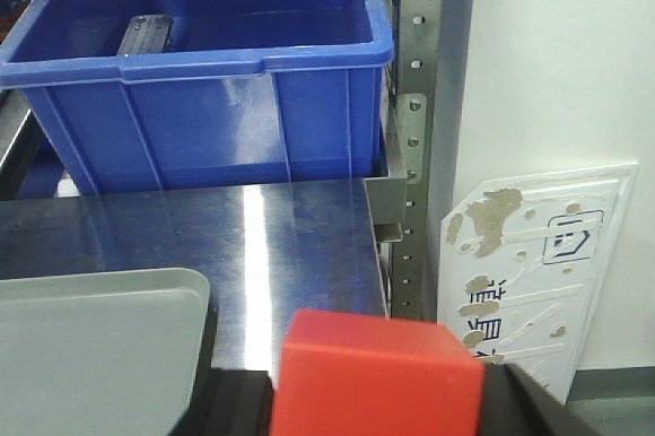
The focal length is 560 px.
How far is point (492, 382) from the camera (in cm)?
10.3
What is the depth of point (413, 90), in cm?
69.0
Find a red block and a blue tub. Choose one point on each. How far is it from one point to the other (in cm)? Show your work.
Red block: pixel (375, 417), depth ≈ 8.6 cm
Blue tub: pixel (262, 93), depth ≈ 51.2 cm
Offset across the image ≈ 19.5 cm
Depth offset = 51.2 - 8.6 = 42.6 cm
Distance = sqrt(offset across the image^2 + depth offset^2) = sqrt(19.5^2 + 42.6^2) = 46.9 cm
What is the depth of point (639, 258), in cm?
102.7
